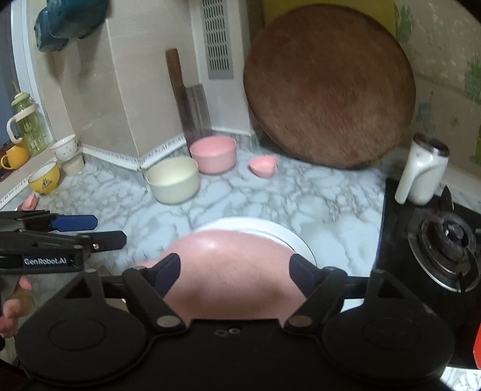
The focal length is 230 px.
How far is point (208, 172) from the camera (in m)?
0.514
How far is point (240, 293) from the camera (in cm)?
27.2
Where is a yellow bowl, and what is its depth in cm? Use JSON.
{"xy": [44, 181], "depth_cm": 52.3}
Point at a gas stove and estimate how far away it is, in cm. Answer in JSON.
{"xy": [421, 236], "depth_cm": 29.4}
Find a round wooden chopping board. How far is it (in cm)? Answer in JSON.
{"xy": [329, 87], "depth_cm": 38.2}
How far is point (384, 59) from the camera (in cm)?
28.3
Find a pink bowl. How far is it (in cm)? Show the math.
Pixel: (216, 160)
Edges: (194, 159), (236, 149)
Size in the image = √((236 - 194)² + (159 - 149)²) = 43 px
True size ≈ 9.7 cm
Depth = focal length × true size / size in the image = 230 × 9.7 / 43 = 51.9 cm
